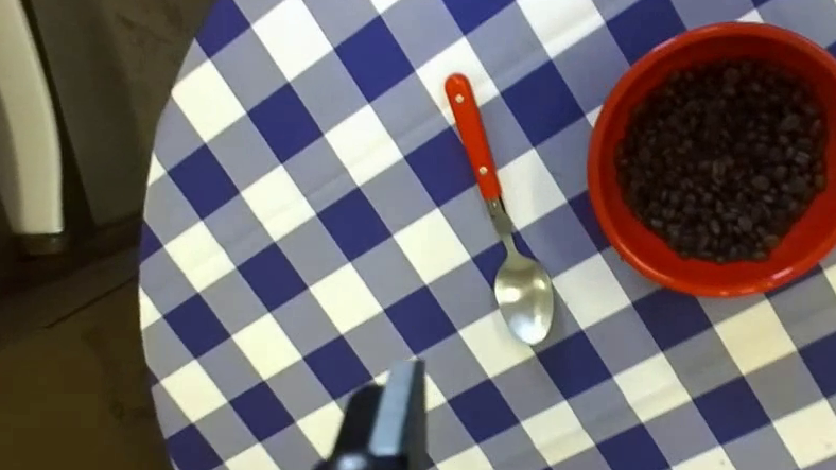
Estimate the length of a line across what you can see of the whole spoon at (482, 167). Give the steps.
True size: about 19.8 cm
Edges: (451, 74), (540, 341)
Apparent size = sqrt((540 - 451)^2 + (341 - 74)^2) = 281 px
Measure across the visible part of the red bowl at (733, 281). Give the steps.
True size: about 16.1 cm
Edges: (730, 22), (730, 297)
Apparent size = 297 - 22 = 275 px
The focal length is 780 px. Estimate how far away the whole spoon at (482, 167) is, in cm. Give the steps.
Distance = focal length * true size / apparent size = 780 * 19.8 / 281 = 55.0 cm
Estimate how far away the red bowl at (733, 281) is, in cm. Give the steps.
Distance = focal length * true size / apparent size = 780 * 16.1 / 275 = 45.7 cm
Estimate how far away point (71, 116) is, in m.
1.303
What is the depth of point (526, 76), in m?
0.515
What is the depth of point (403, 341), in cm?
59.6
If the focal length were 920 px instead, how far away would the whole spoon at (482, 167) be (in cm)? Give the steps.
Distance = focal length * true size / apparent size = 920 * 19.8 / 281 = 64.8 cm
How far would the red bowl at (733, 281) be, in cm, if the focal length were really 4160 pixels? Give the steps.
Distance = focal length * true size / apparent size = 4160 * 16.1 / 275 = 243.5 cm
